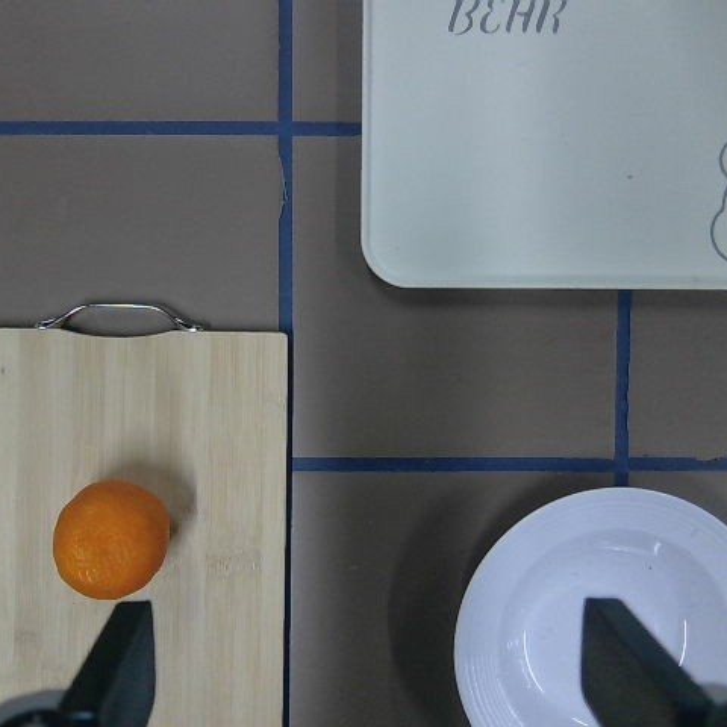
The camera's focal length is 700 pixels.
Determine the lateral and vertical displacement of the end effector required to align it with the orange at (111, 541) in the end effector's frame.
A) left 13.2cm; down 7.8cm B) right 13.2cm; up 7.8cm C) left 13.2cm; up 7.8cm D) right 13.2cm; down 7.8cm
A)

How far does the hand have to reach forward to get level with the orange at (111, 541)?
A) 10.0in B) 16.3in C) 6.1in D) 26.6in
A)

